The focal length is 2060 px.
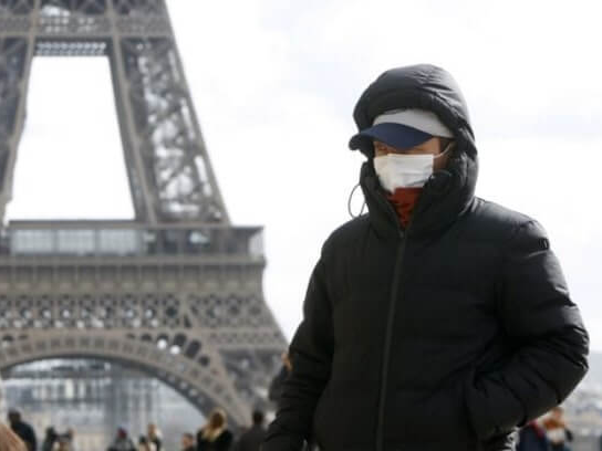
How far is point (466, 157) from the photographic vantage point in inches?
220

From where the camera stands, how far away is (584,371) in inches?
214

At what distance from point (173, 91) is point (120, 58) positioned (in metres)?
1.68

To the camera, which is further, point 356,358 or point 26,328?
point 26,328

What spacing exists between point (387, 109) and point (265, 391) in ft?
156

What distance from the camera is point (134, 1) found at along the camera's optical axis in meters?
56.1

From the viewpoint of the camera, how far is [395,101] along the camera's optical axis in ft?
18.4

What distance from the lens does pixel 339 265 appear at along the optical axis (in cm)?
582

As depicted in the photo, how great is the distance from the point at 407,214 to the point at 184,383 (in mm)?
49709

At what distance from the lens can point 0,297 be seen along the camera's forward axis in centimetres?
5480

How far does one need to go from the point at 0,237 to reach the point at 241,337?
24.7 ft

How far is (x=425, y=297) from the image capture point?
551 centimetres

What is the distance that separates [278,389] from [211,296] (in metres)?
38.1

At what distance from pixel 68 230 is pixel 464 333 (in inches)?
2015

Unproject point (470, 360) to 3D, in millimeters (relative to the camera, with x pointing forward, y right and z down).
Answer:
(5486, 451, 360)

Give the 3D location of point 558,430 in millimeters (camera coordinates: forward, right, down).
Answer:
(19375, 2410, 1923)

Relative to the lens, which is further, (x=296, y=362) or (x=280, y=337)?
(x=280, y=337)

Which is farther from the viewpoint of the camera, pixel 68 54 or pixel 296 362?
pixel 68 54

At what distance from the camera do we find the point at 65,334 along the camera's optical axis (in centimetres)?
5449

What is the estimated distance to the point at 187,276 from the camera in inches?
2152

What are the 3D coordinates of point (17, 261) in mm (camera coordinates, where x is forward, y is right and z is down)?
(55245, -7616, 965)
